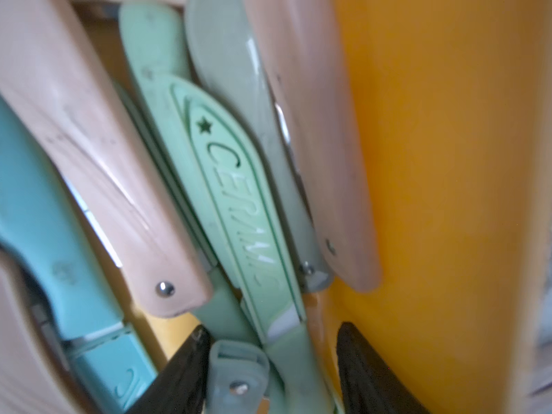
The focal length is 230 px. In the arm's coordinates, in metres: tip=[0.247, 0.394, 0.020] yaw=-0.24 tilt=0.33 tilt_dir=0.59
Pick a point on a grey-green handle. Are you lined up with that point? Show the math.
Grey-green handle: at (238, 376)
Spot straight below the gripper: (270, 338)
Gap right in the picture ≈ -0.015 m
Gap up in the picture ≈ -0.001 m
Picture right, in the arm's axes = (cos(yaw), sin(yaw)) = (cos(-0.24), sin(-0.24)) = (0.971, -0.238)
Picture up, in the arm's axes = (-sin(yaw), cos(yaw)) = (0.238, 0.971)
Move = gap right × picture right + gap up × picture up = -0.015 × (0.971, -0.238) + (-0.001) × (0.238, 0.971) = (-0.015, 0.003) m
Goal = tip + move = (0.247, 0.394) + (-0.015, 0.003) = (0.232, 0.397) m
Distance to move = √((-0.015)² + 0.003²) = 0.015 m
Lined up (within 0.02 m)? 0.015 < 0.02, so yes
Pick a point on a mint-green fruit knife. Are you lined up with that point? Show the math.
Mint-green fruit knife: at (241, 200)
Spot straight below the gripper: (270, 338)
Gap right in the picture ≈ -0.013 m
Gap up in the picture ≈ 0.057 m
Picture right, in the arm's axes = (cos(yaw), sin(yaw)) = (cos(-0.24), sin(-0.24)) = (0.971, -0.238)
Picture up, in the arm's axes = (-sin(yaw), cos(yaw)) = (0.238, 0.971)
Move = gap right × picture right + gap up × picture up = -0.013 × (0.971, -0.238) + 0.057 × (0.238, 0.971) = (0.001, 0.058) m
Goal = tip + move = (0.247, 0.394) + (0.001, 0.058) = (0.248, 0.452) m
Distance to move = √(0.001² + 0.058²) = 0.058 m
Lined up (within 0.02 m)? 0.058 ≥ 0.02, so no
